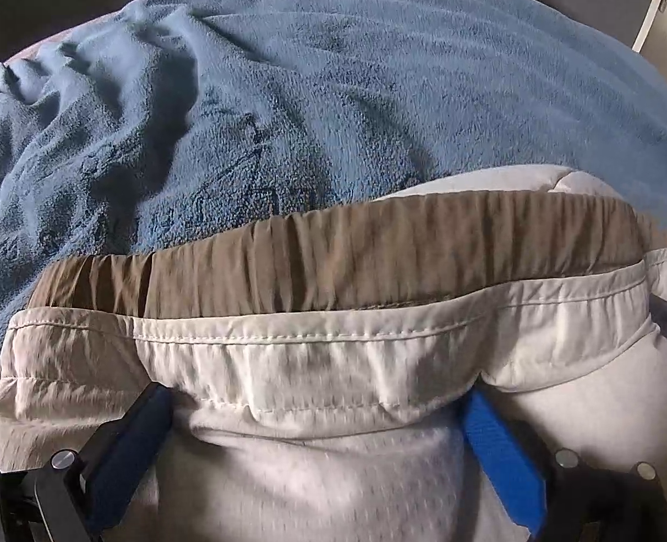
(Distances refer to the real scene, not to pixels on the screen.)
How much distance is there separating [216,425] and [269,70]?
0.805 feet

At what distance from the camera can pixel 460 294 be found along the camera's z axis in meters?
0.091

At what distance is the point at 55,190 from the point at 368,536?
10.59 inches

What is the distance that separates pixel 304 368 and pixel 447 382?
0.044 meters

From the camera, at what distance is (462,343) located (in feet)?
0.310

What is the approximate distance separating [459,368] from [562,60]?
41.3 centimetres

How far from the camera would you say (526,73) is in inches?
10.29

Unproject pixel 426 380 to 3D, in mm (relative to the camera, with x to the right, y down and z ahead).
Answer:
(28, 32, 94)

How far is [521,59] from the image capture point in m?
0.274

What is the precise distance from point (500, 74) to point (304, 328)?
1.010 ft

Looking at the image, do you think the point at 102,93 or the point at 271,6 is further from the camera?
the point at 271,6

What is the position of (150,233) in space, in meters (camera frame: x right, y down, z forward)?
(-0.095, -0.021, 0.160)

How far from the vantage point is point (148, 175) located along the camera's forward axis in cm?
18.8

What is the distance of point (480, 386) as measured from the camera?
102mm

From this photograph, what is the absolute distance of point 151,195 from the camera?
0.180m

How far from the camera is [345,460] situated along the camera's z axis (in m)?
0.092

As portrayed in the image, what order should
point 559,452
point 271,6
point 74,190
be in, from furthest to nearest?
point 271,6, point 74,190, point 559,452

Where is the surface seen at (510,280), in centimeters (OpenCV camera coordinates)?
(5.4, 0.2, 9.3)

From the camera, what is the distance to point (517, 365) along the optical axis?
0.324ft

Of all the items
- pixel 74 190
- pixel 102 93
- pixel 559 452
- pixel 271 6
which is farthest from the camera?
pixel 271 6

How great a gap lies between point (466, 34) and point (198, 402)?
407mm

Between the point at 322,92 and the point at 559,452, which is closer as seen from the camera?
the point at 559,452

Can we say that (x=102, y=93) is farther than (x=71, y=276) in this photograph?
Yes
